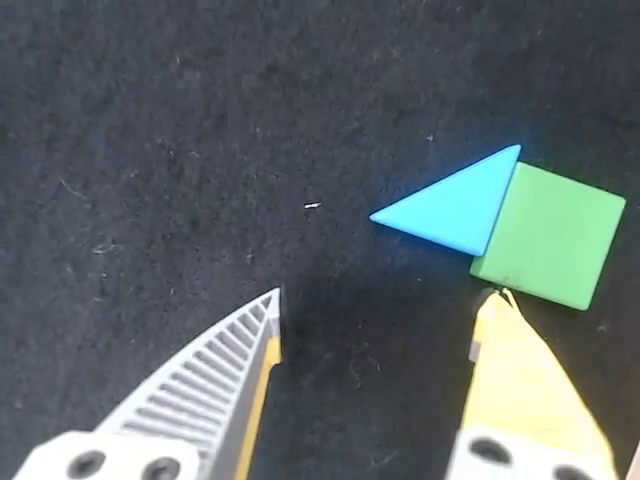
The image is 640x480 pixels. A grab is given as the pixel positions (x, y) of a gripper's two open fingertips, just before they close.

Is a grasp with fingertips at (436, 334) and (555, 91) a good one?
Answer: Yes

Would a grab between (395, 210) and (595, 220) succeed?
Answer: No

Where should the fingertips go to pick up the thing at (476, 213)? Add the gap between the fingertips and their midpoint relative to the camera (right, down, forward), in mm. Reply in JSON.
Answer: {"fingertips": [[450, 307], [544, 121]], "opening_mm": 61, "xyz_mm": [56, -6, 136]}

